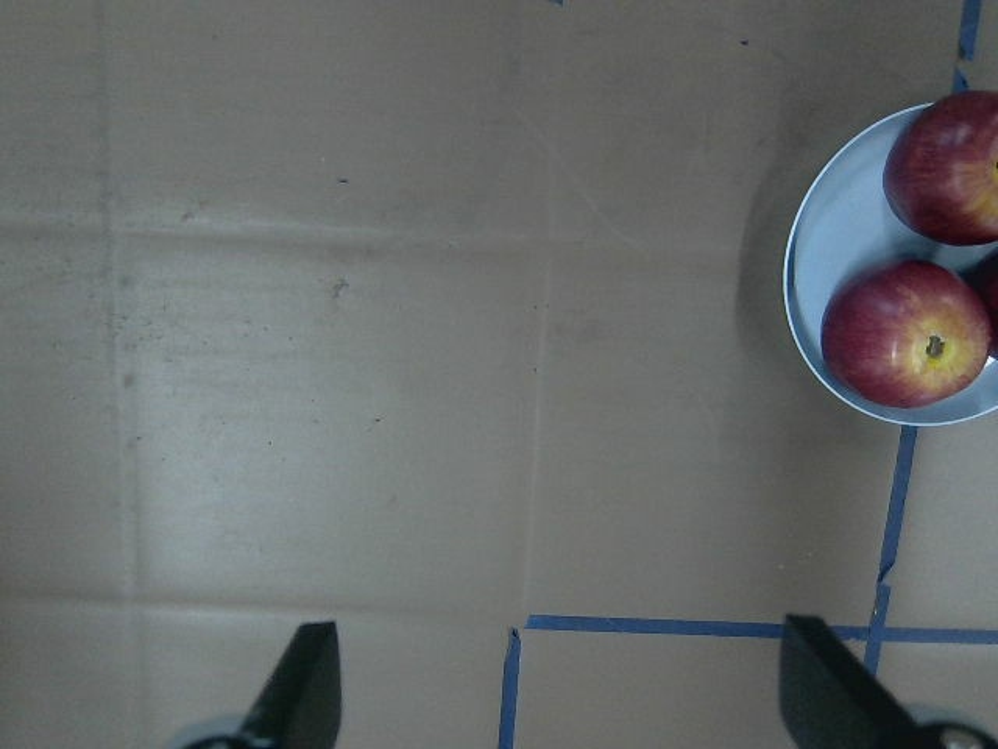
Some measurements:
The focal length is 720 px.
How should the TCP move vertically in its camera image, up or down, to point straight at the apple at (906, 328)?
up
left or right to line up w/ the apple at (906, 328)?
right
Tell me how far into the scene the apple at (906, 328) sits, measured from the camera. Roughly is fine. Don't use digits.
three hundred sixty-three millimetres
